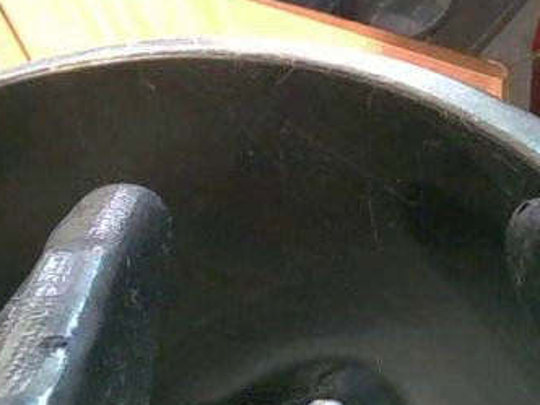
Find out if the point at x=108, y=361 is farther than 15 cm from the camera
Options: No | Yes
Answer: No
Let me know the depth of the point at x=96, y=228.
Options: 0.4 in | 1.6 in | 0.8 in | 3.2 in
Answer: 3.2 in
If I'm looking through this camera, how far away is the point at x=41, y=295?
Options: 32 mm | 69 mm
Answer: 69 mm
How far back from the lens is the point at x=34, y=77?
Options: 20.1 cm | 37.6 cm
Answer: 20.1 cm
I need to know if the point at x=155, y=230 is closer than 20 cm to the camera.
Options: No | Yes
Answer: Yes
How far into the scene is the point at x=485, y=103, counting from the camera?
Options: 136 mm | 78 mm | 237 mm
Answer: 136 mm
